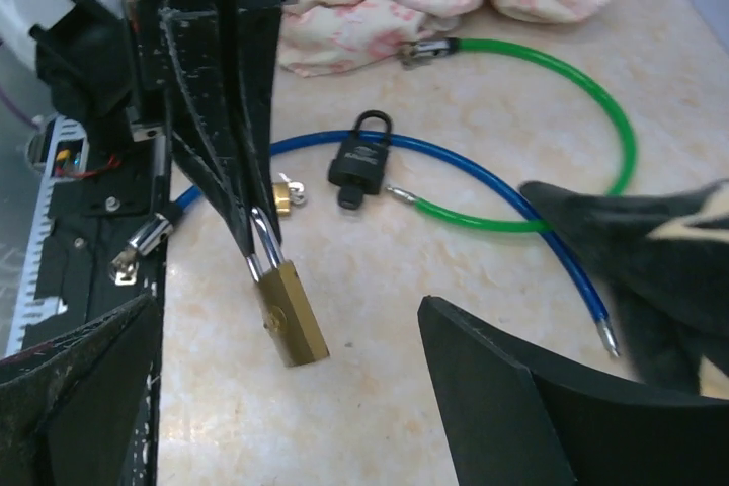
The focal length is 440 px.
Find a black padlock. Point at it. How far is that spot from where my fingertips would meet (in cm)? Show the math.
Where the fingertips would meet: pixel (292, 306), depth ≈ 14.9 cm
Black padlock: pixel (355, 172), depth ≈ 43.7 cm
Forward = object depth - fingertip depth = 43.7 - 14.9 = 28.8 cm
Right of the fingertips ≈ 5.6 cm
Down from the fingertips ≈ -9.4 cm
Total distance = sqrt(forward^2 + right^2 + down^2) = sqrt(28.8^2 + 5.6^2 + (-9.4)^2) = 30.8 cm
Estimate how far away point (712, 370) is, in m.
0.32
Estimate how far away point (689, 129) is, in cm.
49.9
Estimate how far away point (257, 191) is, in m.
0.22
